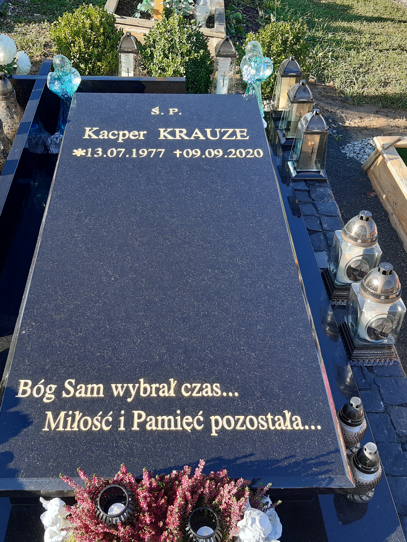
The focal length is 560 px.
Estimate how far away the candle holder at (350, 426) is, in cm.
147.8
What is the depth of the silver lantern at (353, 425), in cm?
147.8
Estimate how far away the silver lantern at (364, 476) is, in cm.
137.5
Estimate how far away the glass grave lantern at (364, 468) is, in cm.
137.5
